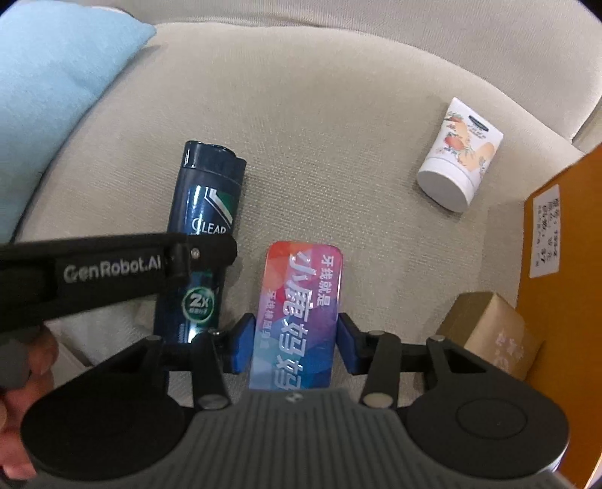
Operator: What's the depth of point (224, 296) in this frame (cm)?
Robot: Looks like 15.4 cm.
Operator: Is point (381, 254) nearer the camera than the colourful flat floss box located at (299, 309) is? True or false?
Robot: false
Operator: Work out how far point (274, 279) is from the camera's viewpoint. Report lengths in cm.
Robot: Depth: 12.5 cm.
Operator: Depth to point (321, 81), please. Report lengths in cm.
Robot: Point (321, 81) sits about 18.8 cm away.
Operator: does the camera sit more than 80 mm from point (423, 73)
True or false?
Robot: true
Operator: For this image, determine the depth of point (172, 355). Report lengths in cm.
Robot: Point (172, 355) sits about 7.9 cm away.
